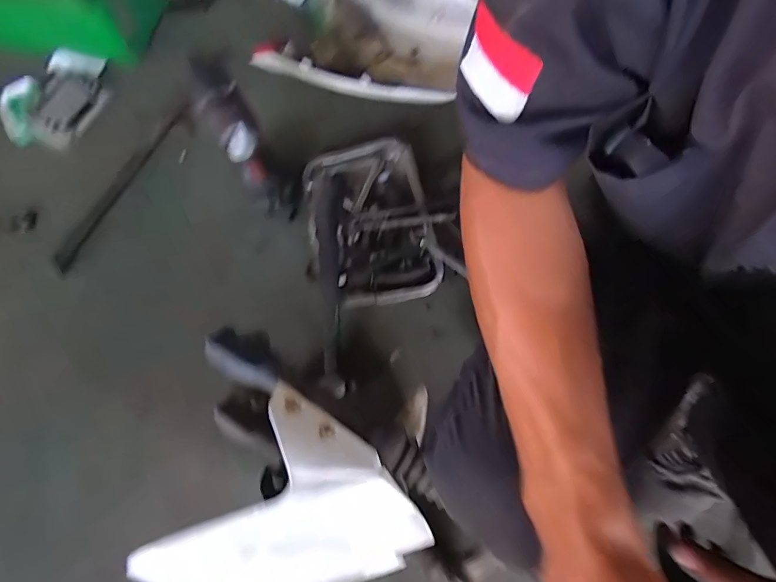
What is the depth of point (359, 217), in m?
0.73
